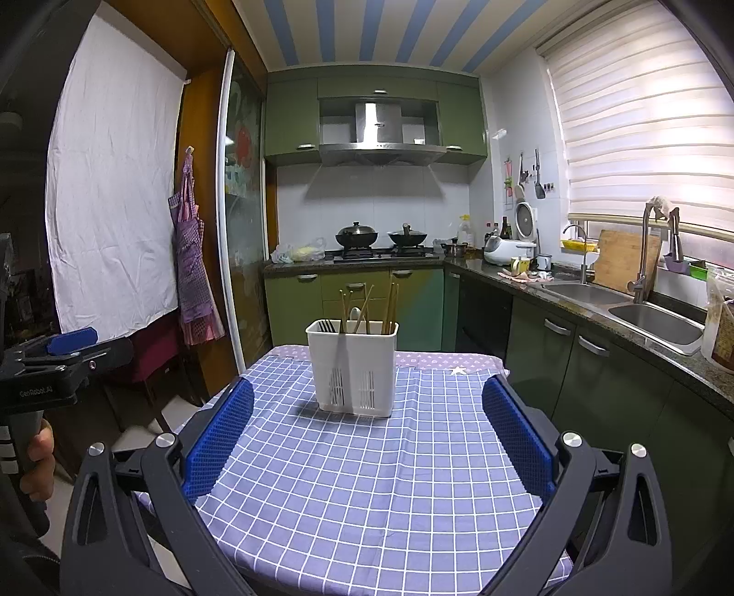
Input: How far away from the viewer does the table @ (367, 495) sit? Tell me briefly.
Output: Along the camera's viewing axis, the table @ (367, 495) is 301 mm out.
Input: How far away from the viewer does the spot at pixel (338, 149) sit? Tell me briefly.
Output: Along the camera's viewing axis, the spot at pixel (338, 149) is 1839 mm out.
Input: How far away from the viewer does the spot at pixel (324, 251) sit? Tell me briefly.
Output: Along the camera's viewing axis, the spot at pixel (324, 251) is 2363 mm out.
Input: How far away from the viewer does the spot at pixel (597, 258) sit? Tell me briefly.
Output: Along the camera's viewing axis, the spot at pixel (597, 258) is 1067 mm out.
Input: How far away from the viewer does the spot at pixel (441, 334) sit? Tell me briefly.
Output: Along the camera's viewing axis, the spot at pixel (441, 334) is 2134 mm out.
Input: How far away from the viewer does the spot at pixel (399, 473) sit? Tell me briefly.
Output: Along the camera's viewing axis, the spot at pixel (399, 473) is 338 mm out.
